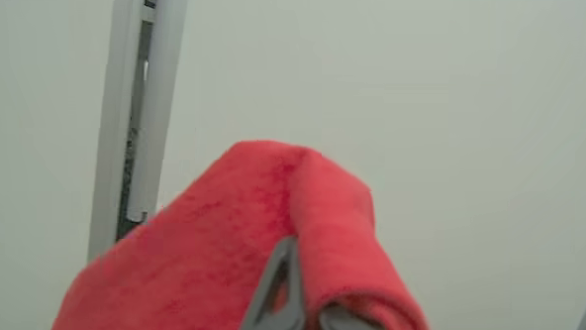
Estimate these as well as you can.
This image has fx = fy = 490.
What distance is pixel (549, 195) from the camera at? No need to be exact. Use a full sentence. The camera is separated from pixel (549, 195) by 93 cm.
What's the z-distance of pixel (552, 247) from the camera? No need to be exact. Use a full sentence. The z-distance from the camera to pixel (552, 247) is 98 cm.
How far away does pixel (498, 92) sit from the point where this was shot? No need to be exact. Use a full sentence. In this image, the depth of pixel (498, 92) is roughly 80 cm.
